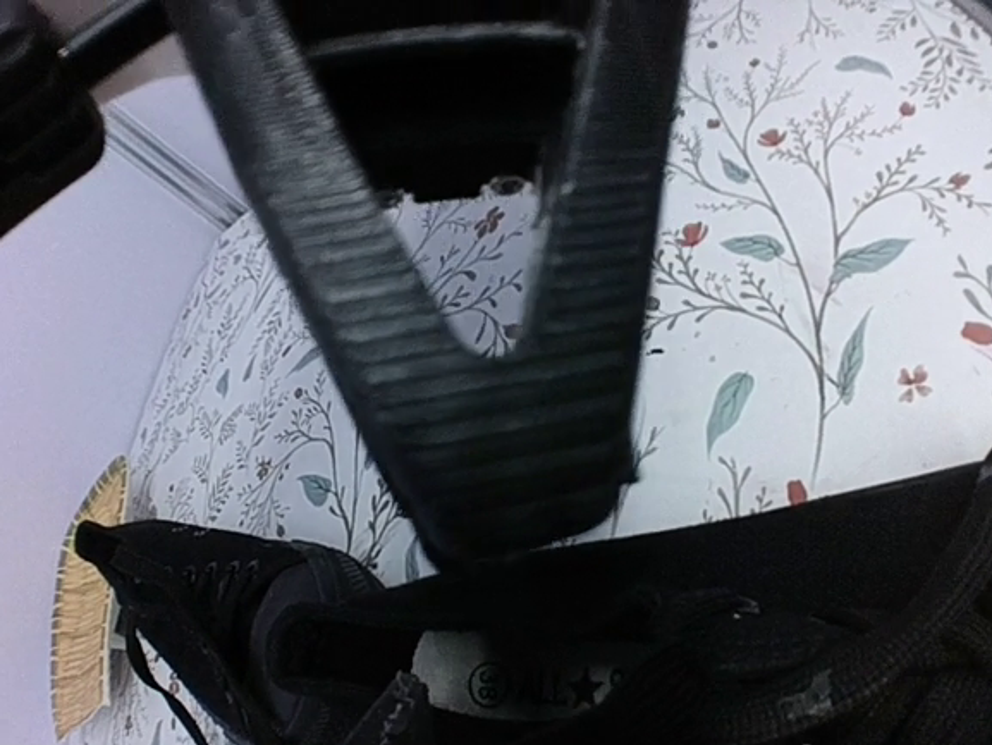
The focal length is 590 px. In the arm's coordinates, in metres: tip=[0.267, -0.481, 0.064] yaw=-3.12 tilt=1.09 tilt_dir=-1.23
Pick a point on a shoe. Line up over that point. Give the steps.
Shoe: at (203, 592)
Spot straight below the gripper: (667, 707)
Error right in the picture ≈ -0.167 m
Error up in the picture ≈ 0.035 m
Picture right, in the arm's axes = (cos(yaw), sin(yaw)) = (cos(-3.12), sin(-3.12)) = (-1.000, -0.022)
Picture up, in the arm's axes = (-sin(yaw), cos(yaw)) = (0.022, -1.000)
Move = error right * picture right + error up * picture up = -0.167 * (-1.000, -0.022) + 0.035 * (0.022, -1.000) = (0.168, -0.031) m
Target = tip + move = (0.267, -0.481) + (0.168, -0.031) = (0.435, -0.512) m
Length of the move = sqrt(0.168^2 + (-0.031)^2) = 0.171 m
Lined up before the move (within 0.02 m)? 0.171 >= 0.02, so no
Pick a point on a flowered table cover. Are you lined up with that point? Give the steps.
Flowered table cover: at (877, 276)
Spot straight below the gripper: (667, 707)
Error right in the picture ≈ 0.083 m
Error up in the picture ≈ 0.110 m
Picture right, in the arm's axes = (cos(yaw), sin(yaw)) = (cos(-3.12), sin(-3.12)) = (-1.000, -0.022)
Picture up, in the arm's axes = (-sin(yaw), cos(yaw)) = (0.022, -1.000)
Move = error right * picture right + error up * picture up = 0.083 * (-1.000, -0.022) + 0.110 * (0.022, -1.000) = (-0.081, -0.112) m
Target = tip + move = (0.267, -0.481) + (-0.081, -0.112) = (0.186, -0.593) m
Length of the move = sqrt((-0.081)^2 + (-0.112)^2) = 0.138 m
Lined up (within 0.02 m)? 0.138 >= 0.02, so no
